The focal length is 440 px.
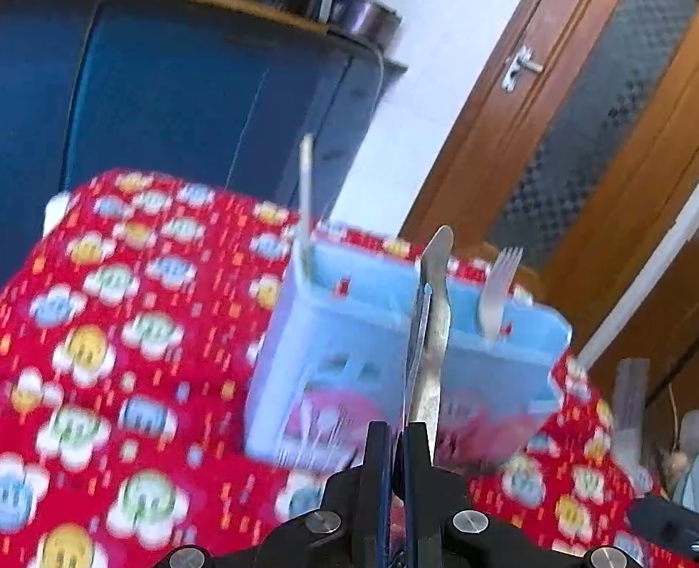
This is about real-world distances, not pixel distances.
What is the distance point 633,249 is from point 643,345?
1.184 feet

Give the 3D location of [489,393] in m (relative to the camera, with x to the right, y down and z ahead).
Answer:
(0.076, 0.059, 0.226)

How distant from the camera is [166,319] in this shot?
0.290 meters

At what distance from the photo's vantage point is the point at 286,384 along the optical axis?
0.210 m

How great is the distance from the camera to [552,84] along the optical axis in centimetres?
128.9

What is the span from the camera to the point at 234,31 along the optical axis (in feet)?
2.364

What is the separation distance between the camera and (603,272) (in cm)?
144.1

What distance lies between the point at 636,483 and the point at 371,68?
135.2cm

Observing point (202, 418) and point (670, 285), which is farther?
point (670, 285)

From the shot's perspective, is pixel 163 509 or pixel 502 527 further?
pixel 163 509

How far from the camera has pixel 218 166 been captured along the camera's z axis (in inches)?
37.87

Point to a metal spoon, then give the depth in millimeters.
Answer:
[436,288], 151 millimeters

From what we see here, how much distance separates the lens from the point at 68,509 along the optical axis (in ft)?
0.514

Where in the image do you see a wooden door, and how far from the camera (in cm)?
(596,103), 125.3 cm

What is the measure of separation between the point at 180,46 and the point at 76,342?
0.601 metres

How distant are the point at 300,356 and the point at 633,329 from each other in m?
1.509

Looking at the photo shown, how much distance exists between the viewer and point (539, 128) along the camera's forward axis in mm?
1363

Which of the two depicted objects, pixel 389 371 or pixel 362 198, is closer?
pixel 389 371

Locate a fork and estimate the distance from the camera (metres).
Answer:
(500, 288), 0.258 metres

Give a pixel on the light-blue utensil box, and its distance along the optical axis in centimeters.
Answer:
(333, 375), 20.6 centimeters

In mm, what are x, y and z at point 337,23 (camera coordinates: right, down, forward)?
(-65, -868, 1281)
